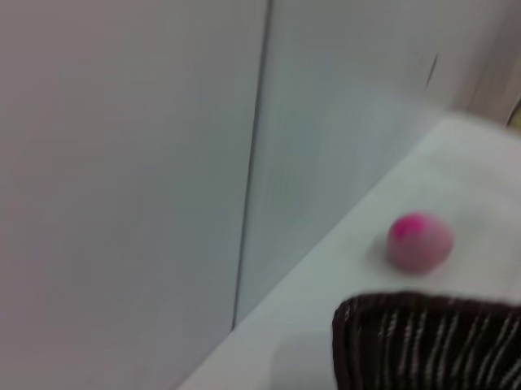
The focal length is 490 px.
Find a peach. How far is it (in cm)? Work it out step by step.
Location: (419, 240)
Edge pixels: (390, 229), (446, 257)
Span in the image = sqrt((446 - 390)^2 + (257 - 229)^2) = 63 px
True span: about 6.2 cm
Distance = focal length * true span / span in the image = 490 * 6.2 / 63 = 48.2 cm
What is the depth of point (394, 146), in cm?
65.3
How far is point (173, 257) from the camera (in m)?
0.305
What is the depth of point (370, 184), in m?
0.636
